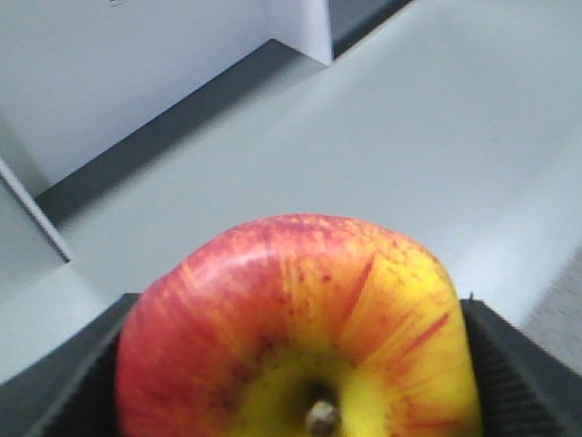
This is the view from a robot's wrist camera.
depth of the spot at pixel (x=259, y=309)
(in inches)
4.0 in
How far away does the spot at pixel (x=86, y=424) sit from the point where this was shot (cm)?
8.5 cm
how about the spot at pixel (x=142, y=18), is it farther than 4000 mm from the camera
no
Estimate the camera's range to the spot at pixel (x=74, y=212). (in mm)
1789 mm
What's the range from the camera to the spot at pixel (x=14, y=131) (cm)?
167.5 cm
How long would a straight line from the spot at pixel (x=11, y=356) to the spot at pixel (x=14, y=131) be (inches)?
25.6 in
